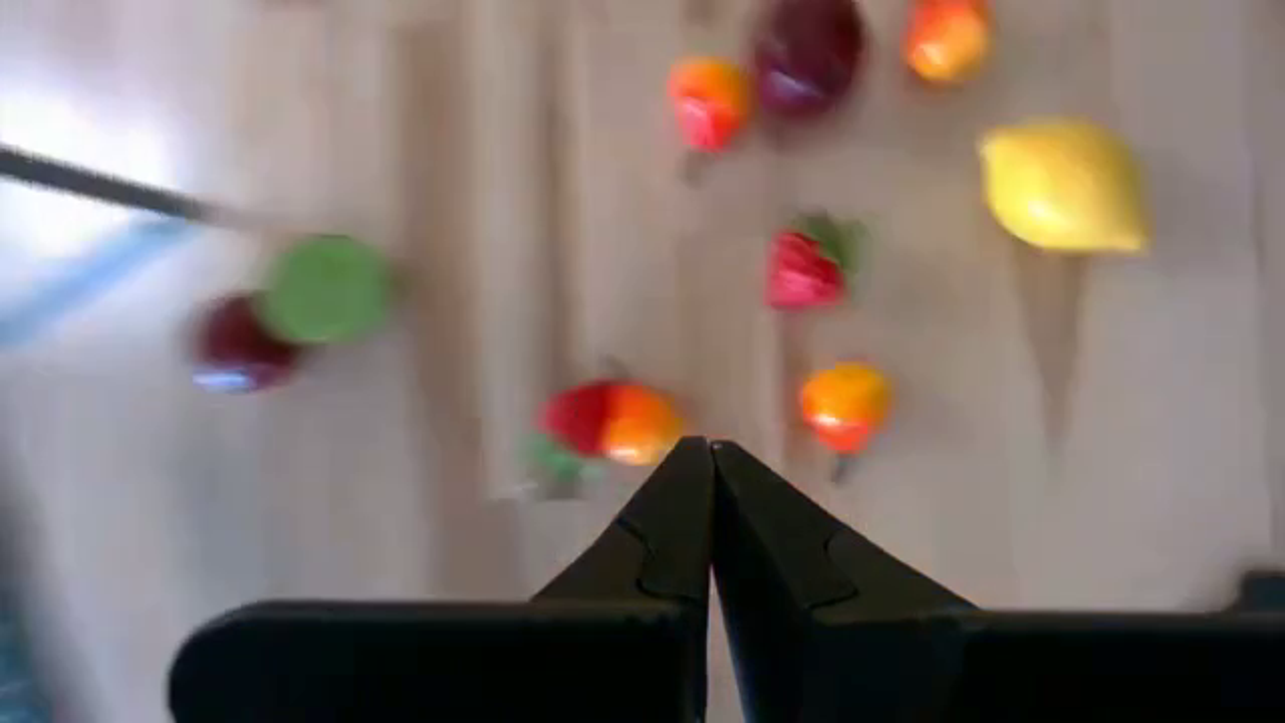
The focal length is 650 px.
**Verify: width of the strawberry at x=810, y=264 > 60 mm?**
Nope.

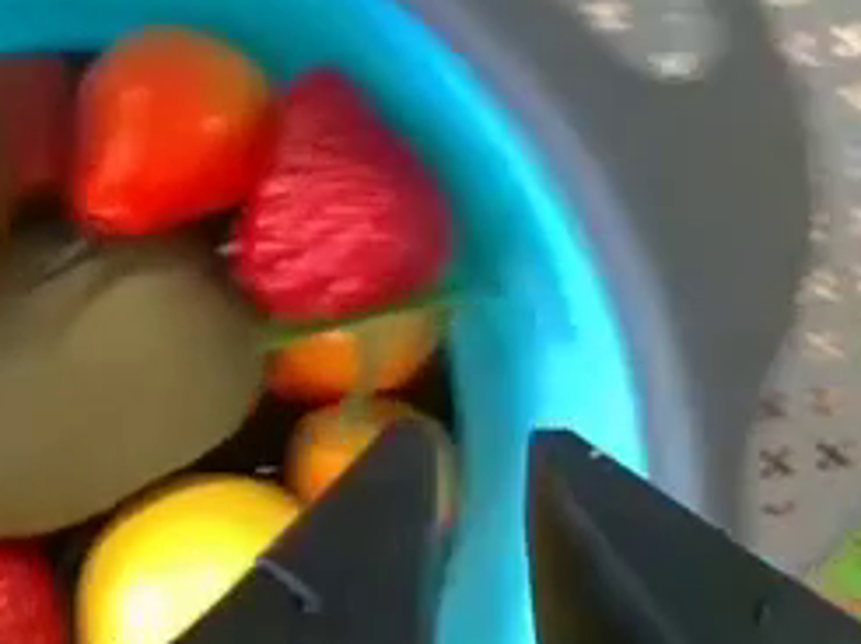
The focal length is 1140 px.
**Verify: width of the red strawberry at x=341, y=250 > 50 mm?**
Nope.

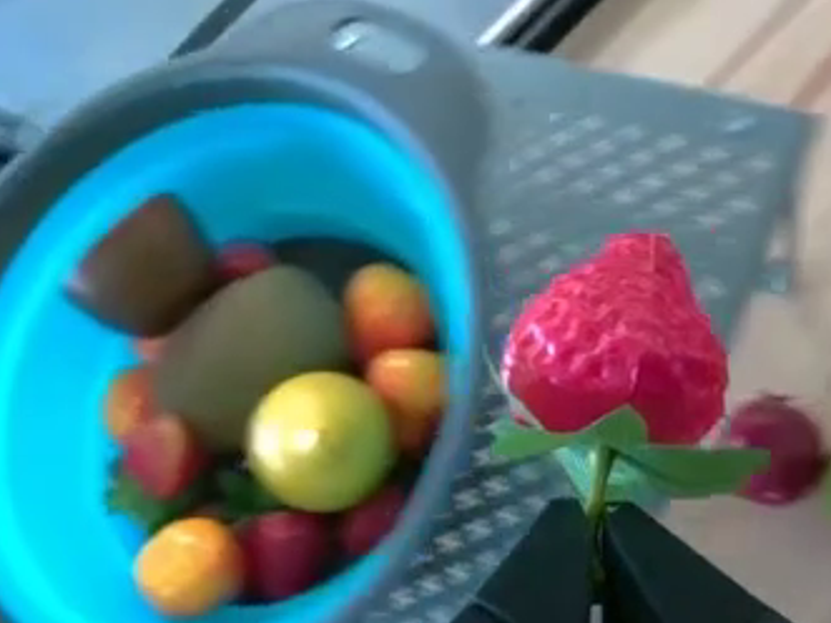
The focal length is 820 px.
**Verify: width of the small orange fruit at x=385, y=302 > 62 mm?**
Nope.

